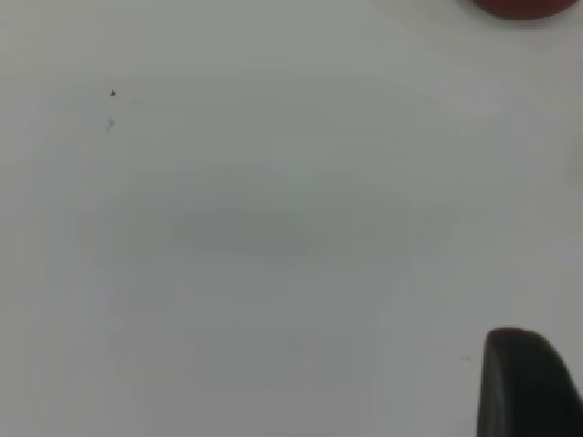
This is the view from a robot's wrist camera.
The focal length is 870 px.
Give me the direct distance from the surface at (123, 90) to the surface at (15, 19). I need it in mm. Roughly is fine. 93
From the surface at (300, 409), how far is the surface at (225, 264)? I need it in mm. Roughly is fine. 91
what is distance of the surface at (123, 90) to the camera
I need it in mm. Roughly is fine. 545
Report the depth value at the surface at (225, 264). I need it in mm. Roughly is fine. 495
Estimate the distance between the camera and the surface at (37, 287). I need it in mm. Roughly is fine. 489
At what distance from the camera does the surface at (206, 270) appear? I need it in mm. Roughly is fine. 493
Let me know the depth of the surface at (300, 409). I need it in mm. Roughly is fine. 460
